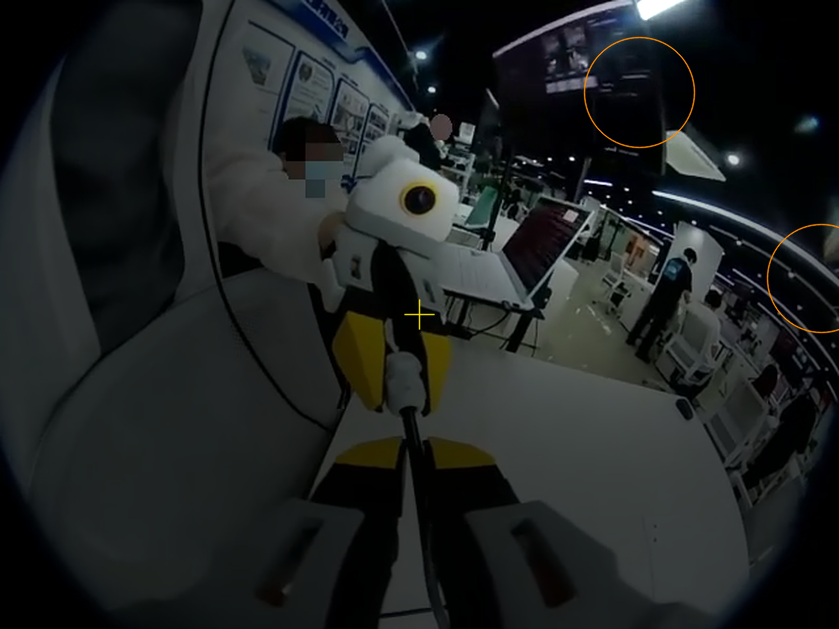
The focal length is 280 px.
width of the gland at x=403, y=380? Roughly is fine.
2 cm.
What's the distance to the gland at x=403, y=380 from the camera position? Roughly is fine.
13 cm.
